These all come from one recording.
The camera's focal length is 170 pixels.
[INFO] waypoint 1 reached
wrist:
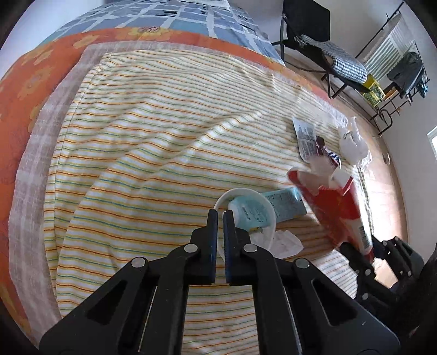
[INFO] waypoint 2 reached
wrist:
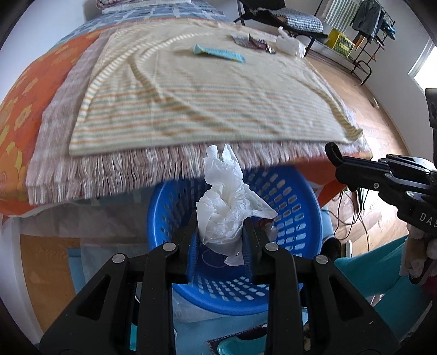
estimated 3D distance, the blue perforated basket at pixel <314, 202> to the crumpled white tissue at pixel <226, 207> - 8 inches
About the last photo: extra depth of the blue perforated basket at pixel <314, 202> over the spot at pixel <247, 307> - 3 inches
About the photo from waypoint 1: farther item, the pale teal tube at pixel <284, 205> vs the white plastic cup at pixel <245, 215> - the pale teal tube
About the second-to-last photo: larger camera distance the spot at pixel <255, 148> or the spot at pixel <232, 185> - the spot at pixel <255, 148>
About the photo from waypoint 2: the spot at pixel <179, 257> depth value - 3 inches
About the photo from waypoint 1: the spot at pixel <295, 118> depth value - 10 inches
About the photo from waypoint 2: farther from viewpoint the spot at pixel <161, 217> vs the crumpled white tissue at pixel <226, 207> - the spot at pixel <161, 217>
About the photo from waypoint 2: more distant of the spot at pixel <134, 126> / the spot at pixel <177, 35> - the spot at pixel <177, 35>
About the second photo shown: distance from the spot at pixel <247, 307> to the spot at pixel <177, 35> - 20 inches
